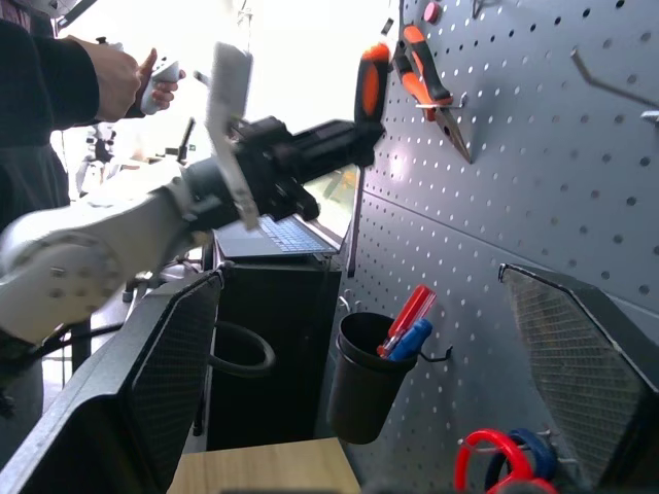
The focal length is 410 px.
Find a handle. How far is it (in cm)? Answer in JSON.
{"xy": [372, 76], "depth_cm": 26.4}
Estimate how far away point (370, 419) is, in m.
0.396
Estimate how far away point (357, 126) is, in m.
0.277
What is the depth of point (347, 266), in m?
0.638
